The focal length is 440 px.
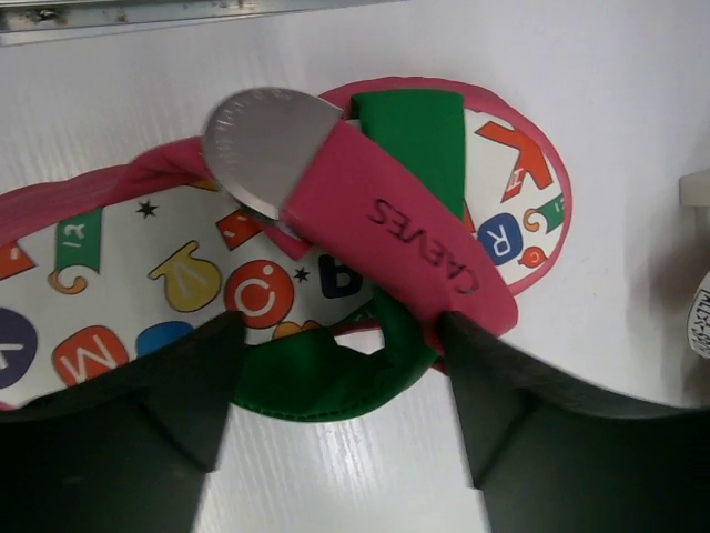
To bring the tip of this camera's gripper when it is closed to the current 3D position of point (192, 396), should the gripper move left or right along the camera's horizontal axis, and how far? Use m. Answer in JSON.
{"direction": "left", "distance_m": 0.035}

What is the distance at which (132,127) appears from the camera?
172mm

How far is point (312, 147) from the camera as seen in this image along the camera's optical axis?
13.1 centimetres

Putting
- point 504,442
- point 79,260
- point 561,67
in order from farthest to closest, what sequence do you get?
point 561,67, point 79,260, point 504,442

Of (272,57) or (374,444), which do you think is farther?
(374,444)

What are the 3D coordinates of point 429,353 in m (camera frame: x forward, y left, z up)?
(0.142, -0.023, -0.026)

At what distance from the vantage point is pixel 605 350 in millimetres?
271

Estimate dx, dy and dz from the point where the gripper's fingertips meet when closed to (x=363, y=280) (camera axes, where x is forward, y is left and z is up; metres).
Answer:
(0.029, -0.008, 0.013)

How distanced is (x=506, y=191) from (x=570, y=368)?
0.452 ft

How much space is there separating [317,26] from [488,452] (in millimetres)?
178

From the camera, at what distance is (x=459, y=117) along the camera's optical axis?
16.2cm

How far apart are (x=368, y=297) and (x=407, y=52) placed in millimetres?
115

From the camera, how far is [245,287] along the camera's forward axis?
0.532 ft

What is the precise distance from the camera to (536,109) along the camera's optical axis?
0.225 m

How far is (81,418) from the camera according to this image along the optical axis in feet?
0.213

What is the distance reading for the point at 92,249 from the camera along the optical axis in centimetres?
14.3

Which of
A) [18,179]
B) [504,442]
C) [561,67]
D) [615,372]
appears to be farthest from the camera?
[615,372]

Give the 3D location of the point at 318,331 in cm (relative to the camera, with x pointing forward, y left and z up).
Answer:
(17.2, 1.6, -2.3)

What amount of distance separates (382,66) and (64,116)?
0.132m

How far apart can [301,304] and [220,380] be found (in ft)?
0.169

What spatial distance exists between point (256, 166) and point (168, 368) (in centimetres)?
6.1

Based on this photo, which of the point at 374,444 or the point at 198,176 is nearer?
the point at 198,176

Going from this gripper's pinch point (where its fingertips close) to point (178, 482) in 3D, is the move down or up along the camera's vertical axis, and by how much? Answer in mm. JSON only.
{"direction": "down", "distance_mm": 31}

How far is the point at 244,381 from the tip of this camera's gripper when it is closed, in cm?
4.1

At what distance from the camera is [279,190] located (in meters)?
0.125

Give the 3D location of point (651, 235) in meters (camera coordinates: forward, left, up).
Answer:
(0.266, -0.182, 0.023)

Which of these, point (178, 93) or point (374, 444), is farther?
point (374, 444)
